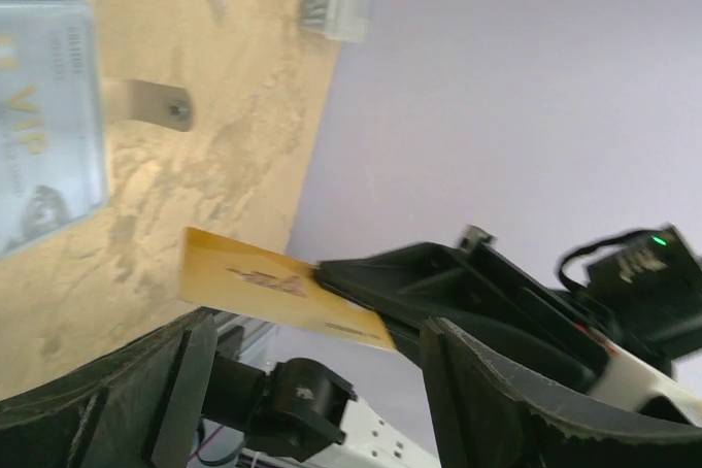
Question: Does steering the gripper right carry it toward the gold credit card located at (x=246, y=280)?
Options: No | Yes
Answer: No

Question: Seen from the wrist camera, is moving the gold credit card located at (x=246, y=280) toward the pale credit card located at (x=3, y=57) a move to the right or to the left?
Options: left | right
Answer: left

Question: in the photo, does the pale credit card located at (x=3, y=57) have to go down or up to get to the gold credit card located at (x=246, y=280)?
Options: up | down
Answer: down

